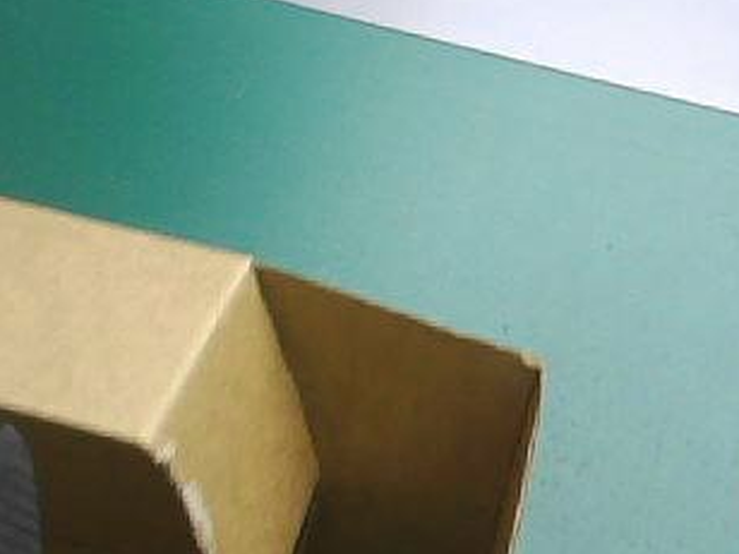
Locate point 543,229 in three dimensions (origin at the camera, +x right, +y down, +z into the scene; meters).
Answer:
(0.099, -0.027, 0.673)

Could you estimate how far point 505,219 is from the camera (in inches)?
26.59

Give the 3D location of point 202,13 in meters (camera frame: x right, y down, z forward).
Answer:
(-0.109, -0.173, 0.767)

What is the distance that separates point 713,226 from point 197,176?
0.299 metres

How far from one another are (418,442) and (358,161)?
0.291 m

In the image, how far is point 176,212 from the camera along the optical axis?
25.68 inches

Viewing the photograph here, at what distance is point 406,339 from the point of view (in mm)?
399

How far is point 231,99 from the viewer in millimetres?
716

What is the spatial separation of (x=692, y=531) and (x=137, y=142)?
36.6cm

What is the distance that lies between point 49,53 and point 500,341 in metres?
0.333

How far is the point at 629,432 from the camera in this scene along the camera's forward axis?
0.592 m

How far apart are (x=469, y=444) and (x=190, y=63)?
1.288 feet

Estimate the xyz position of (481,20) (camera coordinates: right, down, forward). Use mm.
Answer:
(201, -464, 2112)

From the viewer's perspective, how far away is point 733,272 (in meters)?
0.667

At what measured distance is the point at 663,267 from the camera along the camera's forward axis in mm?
664

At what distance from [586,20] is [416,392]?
1.849 m

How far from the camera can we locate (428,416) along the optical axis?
16.59 inches

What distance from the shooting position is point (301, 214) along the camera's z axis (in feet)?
2.172
